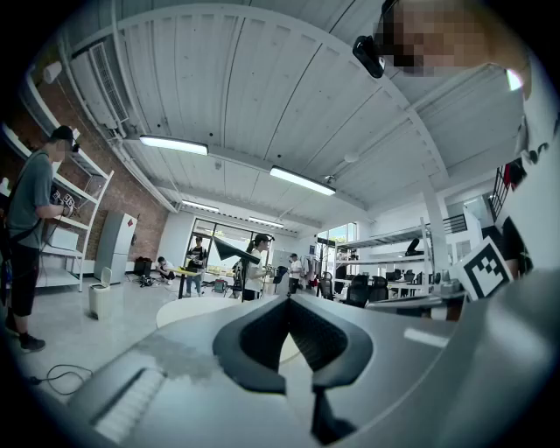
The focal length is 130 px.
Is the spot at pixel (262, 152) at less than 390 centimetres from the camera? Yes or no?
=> yes
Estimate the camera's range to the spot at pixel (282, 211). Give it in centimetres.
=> approximately 408.1 centimetres
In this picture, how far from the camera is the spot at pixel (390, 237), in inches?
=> approximately 77.7 inches
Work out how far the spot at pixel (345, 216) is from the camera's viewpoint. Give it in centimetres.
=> approximately 352.5 centimetres
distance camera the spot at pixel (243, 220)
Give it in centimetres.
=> approximately 504.6 centimetres
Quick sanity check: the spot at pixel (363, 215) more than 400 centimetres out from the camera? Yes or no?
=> no
